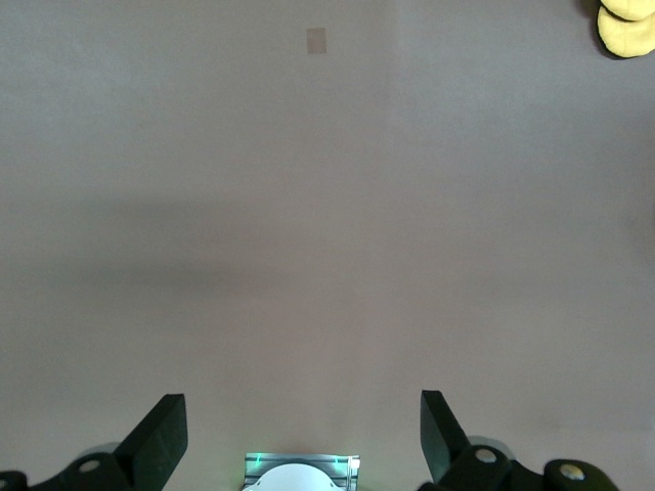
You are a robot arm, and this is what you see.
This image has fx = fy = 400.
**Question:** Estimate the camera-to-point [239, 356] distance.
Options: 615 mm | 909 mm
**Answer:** 615 mm

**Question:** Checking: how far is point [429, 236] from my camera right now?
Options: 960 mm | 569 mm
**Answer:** 569 mm

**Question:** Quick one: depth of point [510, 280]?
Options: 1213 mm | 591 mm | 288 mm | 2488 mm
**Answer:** 591 mm

